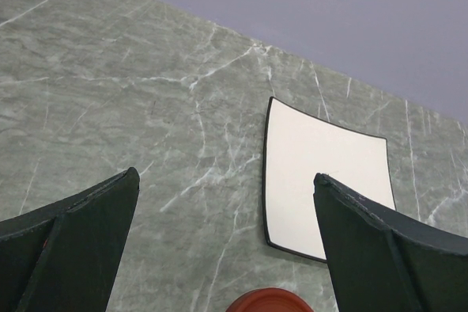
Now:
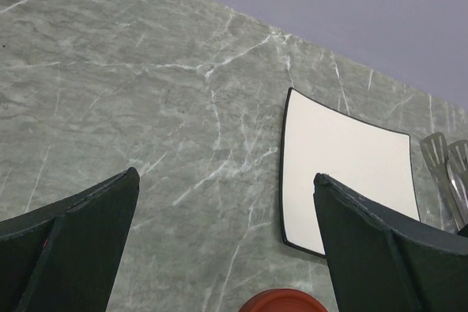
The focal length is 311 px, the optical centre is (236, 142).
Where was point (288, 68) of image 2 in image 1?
[269, 78]
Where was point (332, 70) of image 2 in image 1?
[312, 79]
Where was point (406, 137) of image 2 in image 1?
[383, 141]
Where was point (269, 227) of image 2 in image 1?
[254, 230]
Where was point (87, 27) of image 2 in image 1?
[74, 43]
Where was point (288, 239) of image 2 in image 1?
[272, 241]
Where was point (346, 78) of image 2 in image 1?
[326, 87]
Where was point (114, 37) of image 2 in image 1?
[100, 52]
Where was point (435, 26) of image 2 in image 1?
[406, 36]
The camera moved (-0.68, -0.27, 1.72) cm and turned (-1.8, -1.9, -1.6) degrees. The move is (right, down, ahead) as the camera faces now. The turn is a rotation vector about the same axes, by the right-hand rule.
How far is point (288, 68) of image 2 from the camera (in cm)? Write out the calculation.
Match in image 1: (269, 78)
Lens distortion: small
Without the rotation = (269, 78) rotated by (1.8, 1.9, 1.6) degrees = (282, 69)
Shift in x = 282 − 288 = -6 px, too small to triangulate
Depth by eye ≈ 47.9 cm
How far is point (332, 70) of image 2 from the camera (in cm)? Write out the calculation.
Match in image 1: (312, 79)
Lens distortion: small
Without the rotation = (312, 79) rotated by (1.8, 1.9, 1.6) degrees = (325, 70)
Shift in x = 325 − 332 = -7 px, too small to triangulate
Depth by eye ≈ 52.3 cm
